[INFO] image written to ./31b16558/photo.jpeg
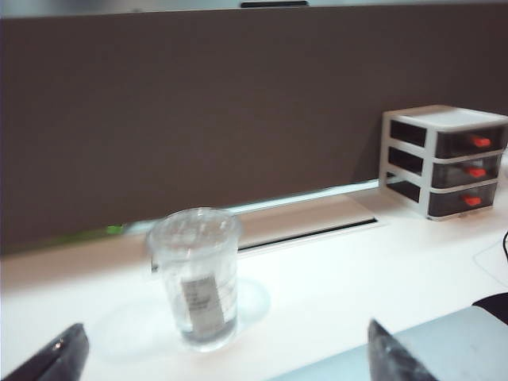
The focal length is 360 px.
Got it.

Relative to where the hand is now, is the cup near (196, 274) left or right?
Left.
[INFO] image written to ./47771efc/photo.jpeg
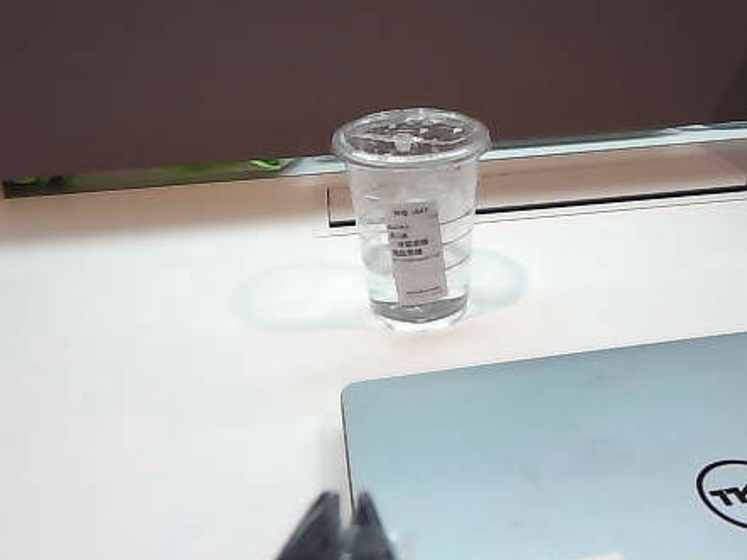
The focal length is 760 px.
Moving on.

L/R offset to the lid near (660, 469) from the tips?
Right: 4.3 in.
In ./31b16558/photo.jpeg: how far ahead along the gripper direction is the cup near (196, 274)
About 7.4 in.
